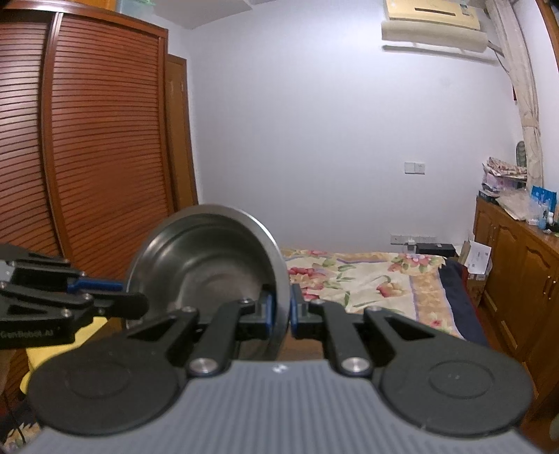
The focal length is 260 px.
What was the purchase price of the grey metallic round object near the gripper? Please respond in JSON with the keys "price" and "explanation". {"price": null, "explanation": "The purchase price cannot be determined from the photo."}
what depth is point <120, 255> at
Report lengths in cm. 102 cm.
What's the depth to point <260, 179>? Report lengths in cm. 224 cm.
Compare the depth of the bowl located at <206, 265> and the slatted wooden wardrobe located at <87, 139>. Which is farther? The slatted wooden wardrobe.
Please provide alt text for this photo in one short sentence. A black gripper is positioned at a shiny grey round vessel in a white-walled room with wooden furniture and a floral-patterned covering in the background.
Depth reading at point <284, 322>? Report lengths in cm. 11 cm.
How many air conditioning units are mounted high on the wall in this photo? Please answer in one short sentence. There is one air conditioning unit mounted high on the wall.
